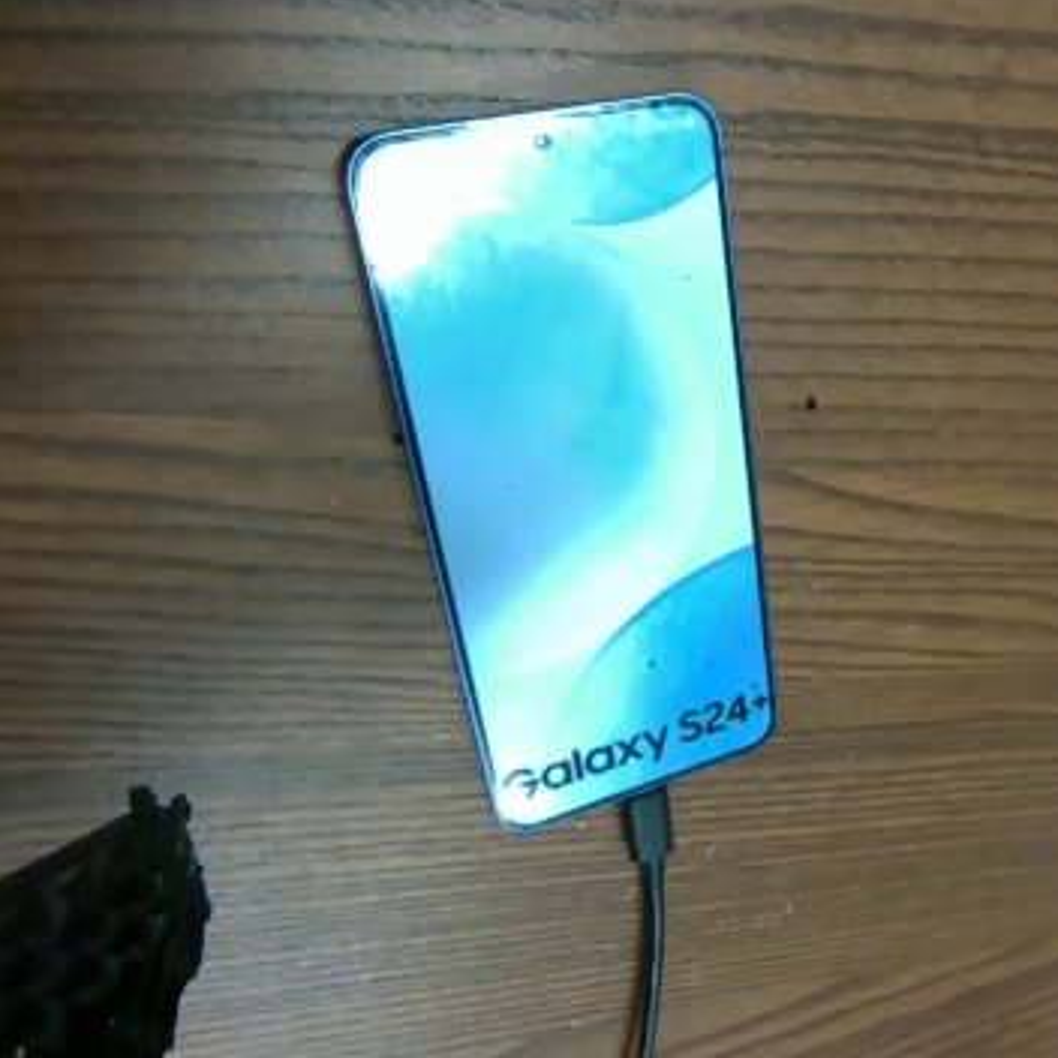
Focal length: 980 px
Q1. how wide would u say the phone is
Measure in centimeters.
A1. The physical width of the phone comes out to 7.4 cm.

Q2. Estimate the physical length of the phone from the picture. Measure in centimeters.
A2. The estimate for the length of the phone is 15.6 cm.

